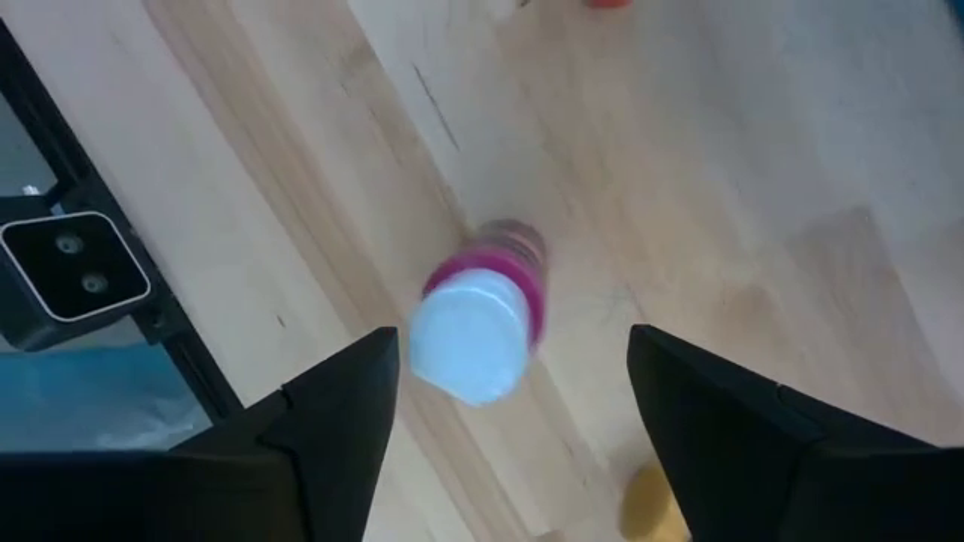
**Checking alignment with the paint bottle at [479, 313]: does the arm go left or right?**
Left.

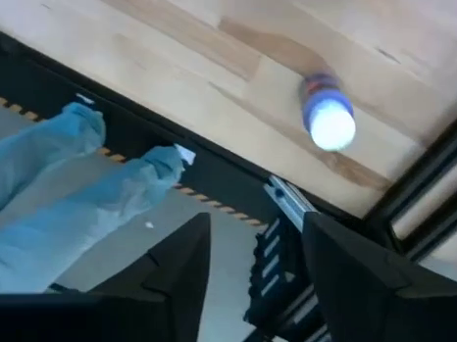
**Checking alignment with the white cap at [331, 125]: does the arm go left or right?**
Right.

